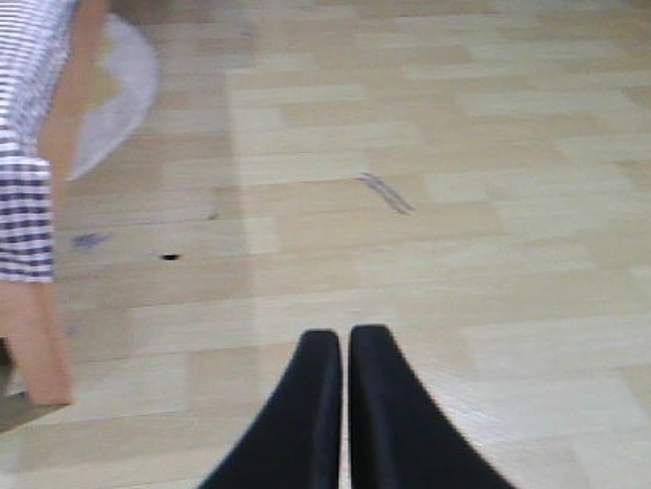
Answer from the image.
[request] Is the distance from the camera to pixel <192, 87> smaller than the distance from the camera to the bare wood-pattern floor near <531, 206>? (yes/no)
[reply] no
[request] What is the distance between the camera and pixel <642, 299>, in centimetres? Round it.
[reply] around 153 centimetres
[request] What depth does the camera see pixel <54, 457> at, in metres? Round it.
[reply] around 1.18 metres
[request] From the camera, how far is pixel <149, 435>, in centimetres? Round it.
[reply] around 105 centimetres
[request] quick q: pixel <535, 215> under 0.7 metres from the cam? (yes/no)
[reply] no
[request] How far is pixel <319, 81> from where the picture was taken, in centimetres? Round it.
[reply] around 188 centimetres
